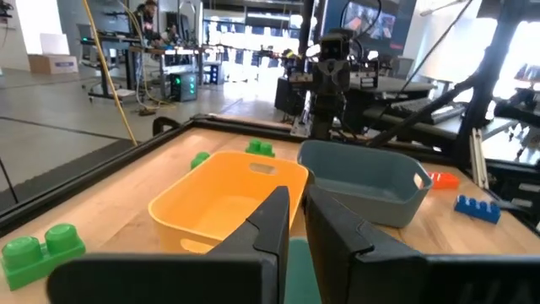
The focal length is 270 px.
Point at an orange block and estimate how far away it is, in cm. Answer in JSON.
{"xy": [445, 180], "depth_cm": 57.6}
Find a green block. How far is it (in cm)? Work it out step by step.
Position in the image: (259, 148)
Edges: (249, 145), (272, 149)
Apparent size = sqrt((272 - 249)^2 + (149 - 145)^2) = 23 px
True size: about 5.5 cm
Depth = focal length * true size / apparent size = 270 * 5.5 / 23 = 64.6 cm
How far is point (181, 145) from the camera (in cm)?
65.2
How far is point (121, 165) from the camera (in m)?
0.512
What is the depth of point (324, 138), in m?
0.745
